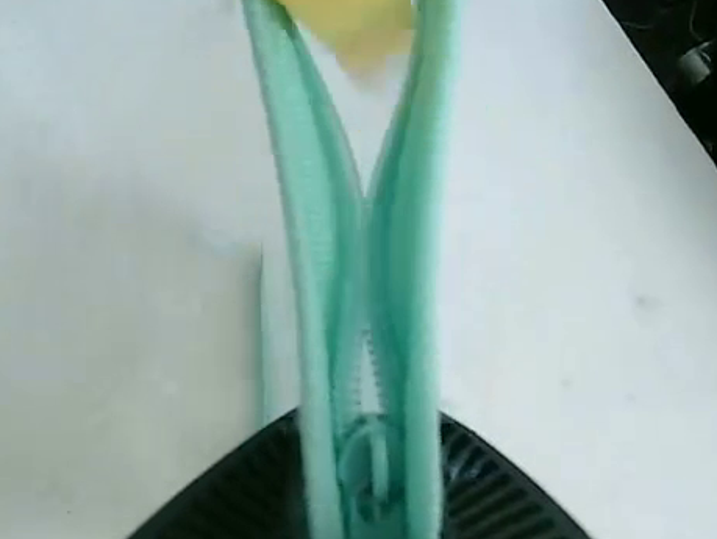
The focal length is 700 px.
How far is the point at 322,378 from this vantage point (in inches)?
4.31

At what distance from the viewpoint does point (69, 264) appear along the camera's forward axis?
292 millimetres

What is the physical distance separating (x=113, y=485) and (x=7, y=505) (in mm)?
35

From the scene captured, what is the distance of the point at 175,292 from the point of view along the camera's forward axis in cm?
30.0

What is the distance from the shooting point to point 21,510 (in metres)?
0.258

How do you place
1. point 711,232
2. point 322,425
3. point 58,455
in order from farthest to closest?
point 711,232
point 58,455
point 322,425

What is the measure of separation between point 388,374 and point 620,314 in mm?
276

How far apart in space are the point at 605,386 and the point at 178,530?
28.8cm

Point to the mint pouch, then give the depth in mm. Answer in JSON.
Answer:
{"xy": [356, 242], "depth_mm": 116}

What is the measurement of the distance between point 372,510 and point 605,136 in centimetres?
33.3

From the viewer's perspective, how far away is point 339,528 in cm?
10.5

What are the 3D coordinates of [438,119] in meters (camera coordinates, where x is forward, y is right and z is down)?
(0.114, 0.013, -0.024)

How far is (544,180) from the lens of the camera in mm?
371

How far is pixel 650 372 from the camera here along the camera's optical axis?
0.351m

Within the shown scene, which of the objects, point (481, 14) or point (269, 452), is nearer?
point (269, 452)

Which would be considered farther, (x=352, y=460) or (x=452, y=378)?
(x=452, y=378)

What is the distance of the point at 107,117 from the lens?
1.041ft

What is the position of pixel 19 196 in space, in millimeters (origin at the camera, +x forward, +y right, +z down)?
(296, -136, -29)
